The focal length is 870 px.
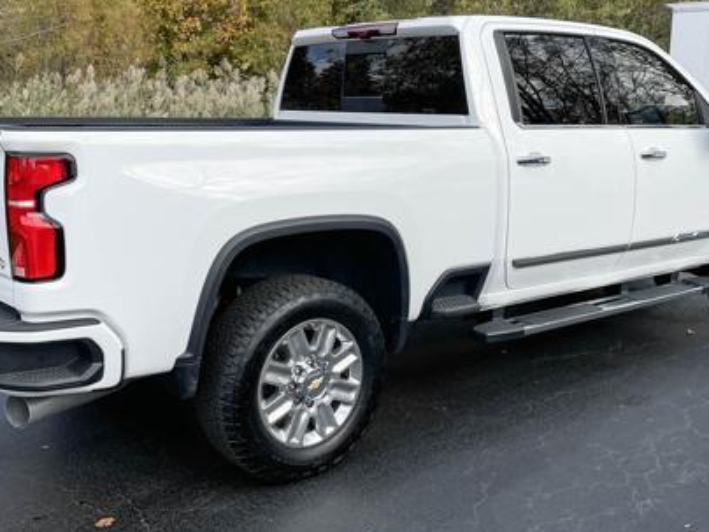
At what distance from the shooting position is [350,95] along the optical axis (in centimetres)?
503

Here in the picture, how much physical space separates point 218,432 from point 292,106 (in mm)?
2639

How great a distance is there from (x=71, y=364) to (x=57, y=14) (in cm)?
1409

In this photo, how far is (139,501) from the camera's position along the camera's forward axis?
11.7ft

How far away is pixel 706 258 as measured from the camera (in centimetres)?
559

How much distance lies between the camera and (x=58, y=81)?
9.15m

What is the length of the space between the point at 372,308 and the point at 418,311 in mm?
218

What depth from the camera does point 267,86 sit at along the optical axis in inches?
431

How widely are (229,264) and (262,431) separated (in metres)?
0.70

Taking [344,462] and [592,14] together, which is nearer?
[344,462]

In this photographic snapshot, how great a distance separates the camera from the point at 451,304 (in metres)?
4.12

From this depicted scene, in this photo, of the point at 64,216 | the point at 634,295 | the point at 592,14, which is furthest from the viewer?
the point at 592,14

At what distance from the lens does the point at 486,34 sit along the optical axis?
14.2 feet

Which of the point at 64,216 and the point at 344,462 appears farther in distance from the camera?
the point at 344,462

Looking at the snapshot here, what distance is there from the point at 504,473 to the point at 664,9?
17622 mm

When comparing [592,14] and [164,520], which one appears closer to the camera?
[164,520]

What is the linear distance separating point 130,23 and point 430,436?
13673mm

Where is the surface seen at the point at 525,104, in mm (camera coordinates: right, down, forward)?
(863, -815, 4371)

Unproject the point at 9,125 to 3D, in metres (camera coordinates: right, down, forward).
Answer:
(-1.25, -0.51, 3.13)

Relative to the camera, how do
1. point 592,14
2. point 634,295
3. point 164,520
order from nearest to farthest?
point 164,520, point 634,295, point 592,14

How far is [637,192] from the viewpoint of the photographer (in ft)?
16.0

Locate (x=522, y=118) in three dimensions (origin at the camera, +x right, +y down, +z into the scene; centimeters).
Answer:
(83, -73, 430)

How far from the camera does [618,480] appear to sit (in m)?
3.79
